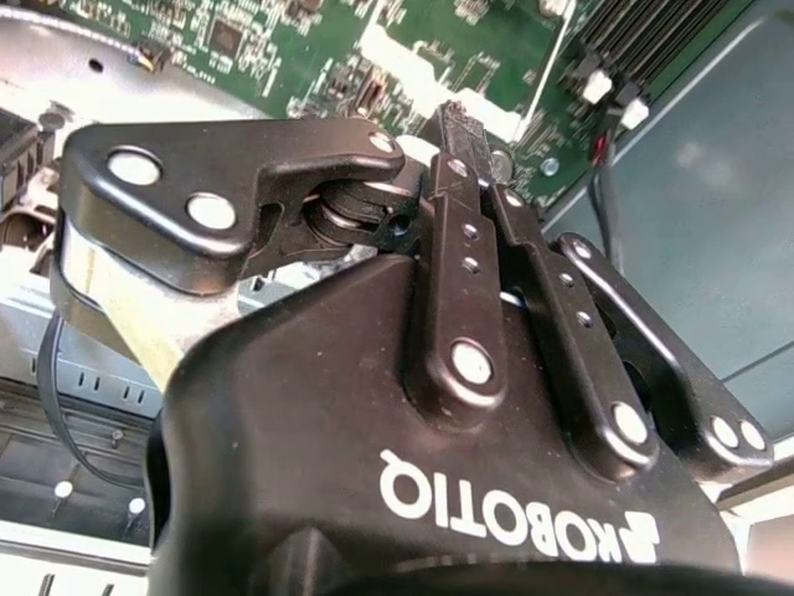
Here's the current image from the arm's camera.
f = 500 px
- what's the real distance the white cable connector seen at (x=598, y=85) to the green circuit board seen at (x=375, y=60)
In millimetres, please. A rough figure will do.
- 89 millimeters
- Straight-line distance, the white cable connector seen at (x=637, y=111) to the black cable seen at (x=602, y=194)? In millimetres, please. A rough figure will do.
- 42 millimeters
